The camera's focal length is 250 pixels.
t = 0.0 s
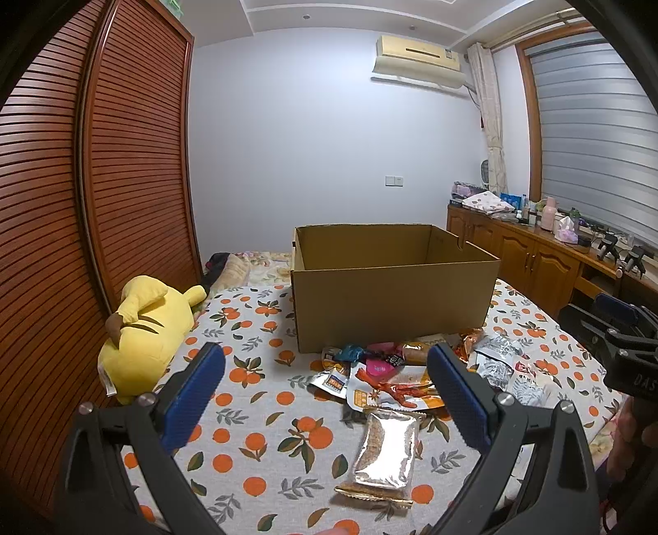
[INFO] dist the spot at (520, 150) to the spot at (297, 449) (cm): 244
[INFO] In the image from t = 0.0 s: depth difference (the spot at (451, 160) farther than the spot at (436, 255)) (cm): 158
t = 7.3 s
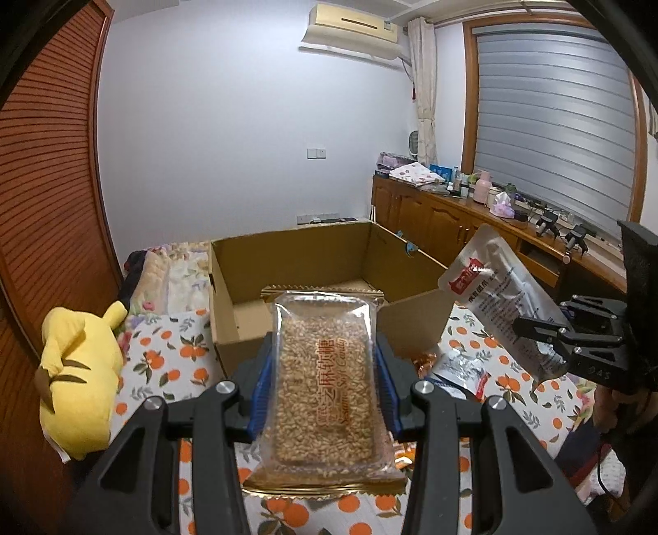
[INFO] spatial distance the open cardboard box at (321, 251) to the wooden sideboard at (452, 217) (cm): 142
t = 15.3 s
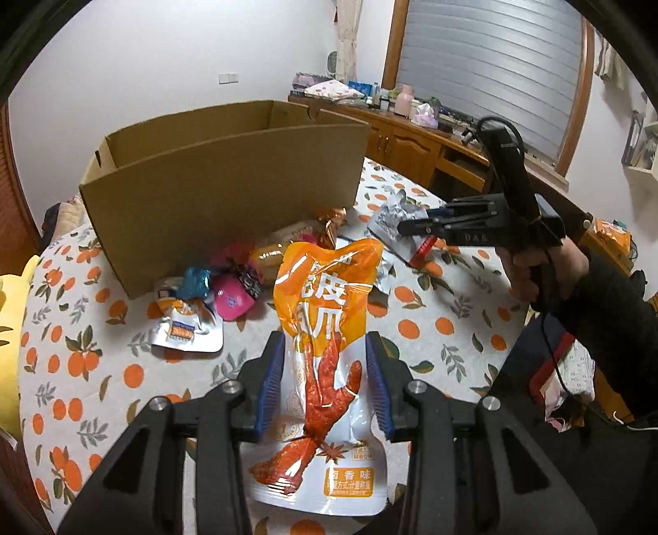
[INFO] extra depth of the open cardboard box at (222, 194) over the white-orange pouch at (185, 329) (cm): 3
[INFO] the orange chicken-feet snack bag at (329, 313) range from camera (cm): 13
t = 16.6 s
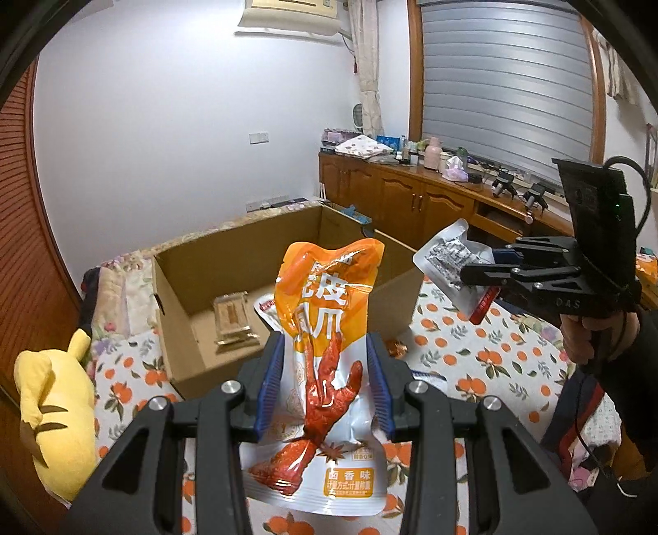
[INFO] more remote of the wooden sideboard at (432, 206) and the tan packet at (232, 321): wooden sideboard
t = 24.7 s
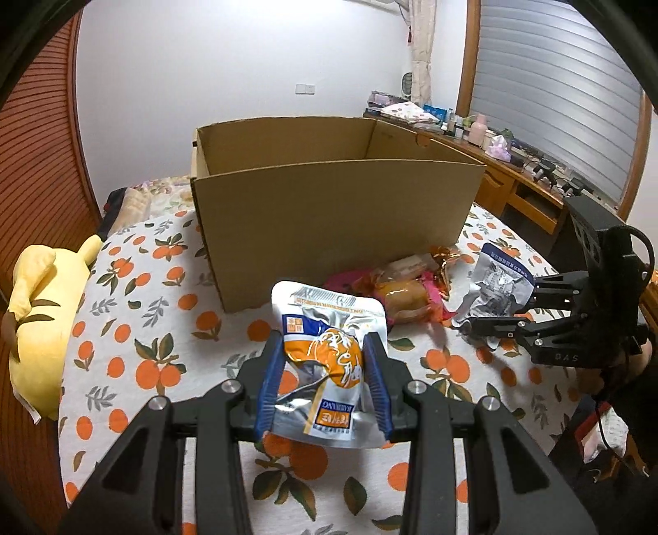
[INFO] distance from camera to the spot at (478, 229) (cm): 37
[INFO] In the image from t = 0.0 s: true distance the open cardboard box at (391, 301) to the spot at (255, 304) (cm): 27
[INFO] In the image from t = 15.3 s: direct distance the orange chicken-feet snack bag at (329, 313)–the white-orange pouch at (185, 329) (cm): 12
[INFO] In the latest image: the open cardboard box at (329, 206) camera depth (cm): 18
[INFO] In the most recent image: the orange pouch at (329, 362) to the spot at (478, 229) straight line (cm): 39
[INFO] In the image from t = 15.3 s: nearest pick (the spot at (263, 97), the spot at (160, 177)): spot at (160, 177)
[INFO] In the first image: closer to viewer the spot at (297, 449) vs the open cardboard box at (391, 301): spot at (297, 449)
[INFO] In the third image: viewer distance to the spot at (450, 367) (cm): 19
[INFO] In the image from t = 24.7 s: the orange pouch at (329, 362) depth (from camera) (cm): 11
